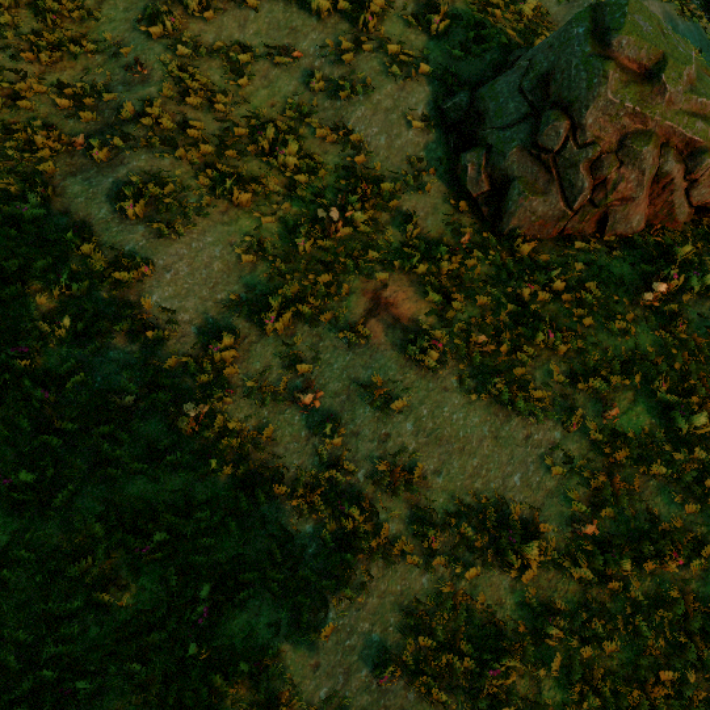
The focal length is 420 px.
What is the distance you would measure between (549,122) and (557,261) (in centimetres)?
262

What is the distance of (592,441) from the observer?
7170 mm

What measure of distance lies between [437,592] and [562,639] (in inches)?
81.1

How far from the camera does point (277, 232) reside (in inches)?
319

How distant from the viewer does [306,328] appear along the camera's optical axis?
758 cm

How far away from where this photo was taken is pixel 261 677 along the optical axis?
20.7 ft

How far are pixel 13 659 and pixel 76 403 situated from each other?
3189mm

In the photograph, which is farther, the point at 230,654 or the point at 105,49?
the point at 105,49

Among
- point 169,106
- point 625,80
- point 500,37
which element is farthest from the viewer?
point 500,37

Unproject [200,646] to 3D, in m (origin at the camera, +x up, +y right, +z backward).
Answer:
(-4.15, -2.19, -6.24)

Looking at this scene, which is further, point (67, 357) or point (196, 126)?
point (196, 126)

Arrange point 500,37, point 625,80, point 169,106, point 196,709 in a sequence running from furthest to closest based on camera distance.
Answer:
1. point 500,37
2. point 169,106
3. point 625,80
4. point 196,709

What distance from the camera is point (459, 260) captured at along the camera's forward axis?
27.1 ft

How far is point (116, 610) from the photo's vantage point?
606cm

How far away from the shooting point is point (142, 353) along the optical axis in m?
7.10

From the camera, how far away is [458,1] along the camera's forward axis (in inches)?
369

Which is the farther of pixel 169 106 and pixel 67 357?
pixel 169 106

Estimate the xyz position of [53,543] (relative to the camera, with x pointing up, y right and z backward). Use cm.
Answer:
(-253, -404, -595)

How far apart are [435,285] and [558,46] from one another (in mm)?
4797

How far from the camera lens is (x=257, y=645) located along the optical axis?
6461 millimetres

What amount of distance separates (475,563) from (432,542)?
0.78 meters

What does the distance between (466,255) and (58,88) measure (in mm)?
8518

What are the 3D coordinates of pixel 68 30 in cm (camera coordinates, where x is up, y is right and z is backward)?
(643, -564, -846)
